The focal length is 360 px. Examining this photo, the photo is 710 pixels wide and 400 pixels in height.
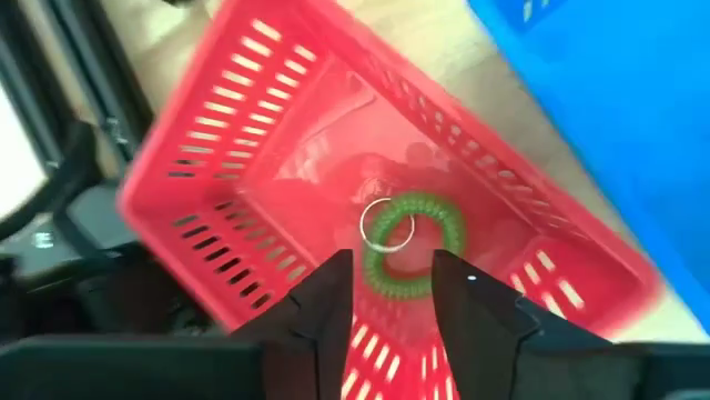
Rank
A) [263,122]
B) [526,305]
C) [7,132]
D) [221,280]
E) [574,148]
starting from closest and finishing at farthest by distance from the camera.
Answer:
[526,305] → [574,148] → [221,280] → [263,122] → [7,132]

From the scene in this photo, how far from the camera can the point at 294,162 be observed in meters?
0.179

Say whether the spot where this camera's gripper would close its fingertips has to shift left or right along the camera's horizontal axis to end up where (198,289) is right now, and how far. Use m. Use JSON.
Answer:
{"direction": "left", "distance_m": 0.073}

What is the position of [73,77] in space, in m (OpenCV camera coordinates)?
(-0.170, -0.075, 0.212)

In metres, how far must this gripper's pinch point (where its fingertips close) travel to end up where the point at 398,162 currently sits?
0.066

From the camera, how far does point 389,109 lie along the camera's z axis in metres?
0.161

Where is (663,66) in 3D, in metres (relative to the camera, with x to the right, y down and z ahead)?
(0.109, -0.049, 0.127)

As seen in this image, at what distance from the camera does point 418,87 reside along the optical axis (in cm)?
10.1

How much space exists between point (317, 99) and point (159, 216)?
0.087 m

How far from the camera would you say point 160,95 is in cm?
19.9

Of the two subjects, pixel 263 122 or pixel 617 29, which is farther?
pixel 263 122

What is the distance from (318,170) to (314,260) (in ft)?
0.151

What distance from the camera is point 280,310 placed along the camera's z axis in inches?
2.65

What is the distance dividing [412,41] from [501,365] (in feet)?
0.441

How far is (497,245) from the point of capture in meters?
0.156

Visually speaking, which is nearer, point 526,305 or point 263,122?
point 526,305

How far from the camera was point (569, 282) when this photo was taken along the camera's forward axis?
119 mm

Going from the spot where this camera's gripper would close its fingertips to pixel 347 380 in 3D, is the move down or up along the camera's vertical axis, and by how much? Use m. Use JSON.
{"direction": "down", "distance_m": 0.054}

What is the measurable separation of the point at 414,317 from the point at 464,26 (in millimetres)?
131

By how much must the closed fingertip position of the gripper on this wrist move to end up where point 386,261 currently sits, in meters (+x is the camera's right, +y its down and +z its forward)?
(0.003, 0.009, 0.063)

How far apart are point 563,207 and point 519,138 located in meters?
0.061

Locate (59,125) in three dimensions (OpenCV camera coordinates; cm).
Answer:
(-17.7, -4.7, 21.0)

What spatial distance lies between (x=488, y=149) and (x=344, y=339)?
63 mm

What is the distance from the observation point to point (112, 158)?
195 millimetres

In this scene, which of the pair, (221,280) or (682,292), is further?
(221,280)

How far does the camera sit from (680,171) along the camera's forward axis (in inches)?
5.15

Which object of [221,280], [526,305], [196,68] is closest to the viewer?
[526,305]
